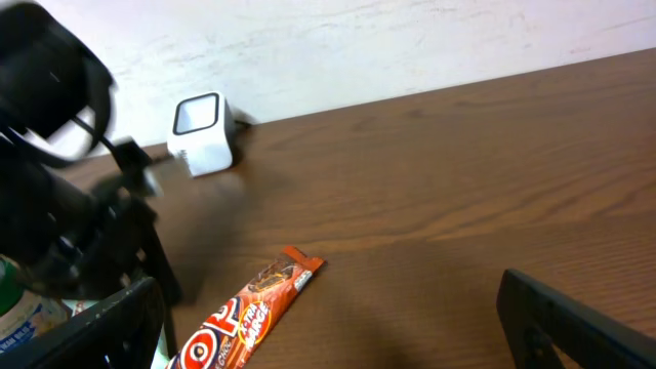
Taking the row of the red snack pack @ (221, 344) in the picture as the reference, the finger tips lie above it.
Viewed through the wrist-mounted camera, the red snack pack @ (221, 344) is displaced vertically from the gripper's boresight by 5.6 inches down.
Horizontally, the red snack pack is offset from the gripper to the left.
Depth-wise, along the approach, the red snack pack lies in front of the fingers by 4.0 inches.
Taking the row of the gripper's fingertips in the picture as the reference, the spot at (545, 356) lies below it.
